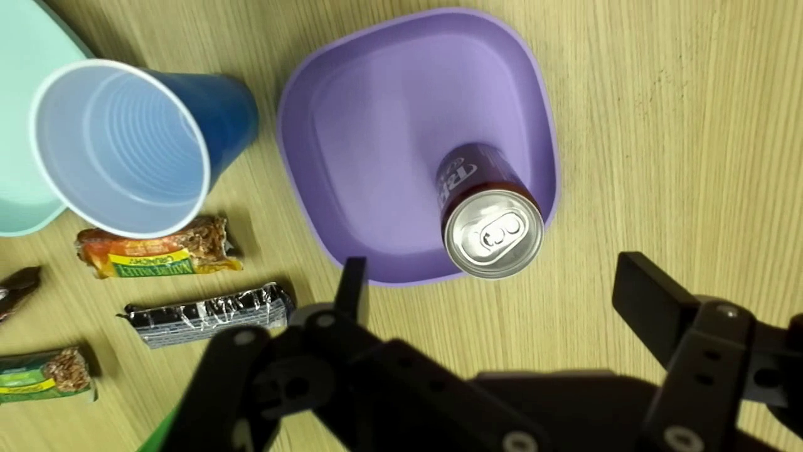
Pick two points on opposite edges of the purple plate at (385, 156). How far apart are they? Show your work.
Real size: about 18.5 cm
Opposite edges: (296, 193), (548, 104)
Size in pixels = sqrt((548 - 296)^2 + (193 - 104)^2) = 267 px
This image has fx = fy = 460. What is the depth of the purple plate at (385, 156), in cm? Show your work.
Depth = focal length * real size / size in pixels = 460 * 18.5 / 267 = 31.9 cm
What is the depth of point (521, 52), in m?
0.30
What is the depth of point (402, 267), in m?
0.37
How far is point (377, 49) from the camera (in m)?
0.32
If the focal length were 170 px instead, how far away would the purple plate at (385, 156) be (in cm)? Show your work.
Depth = focal length * real size / size in pixels = 170 * 18.5 / 267 = 11.8 cm
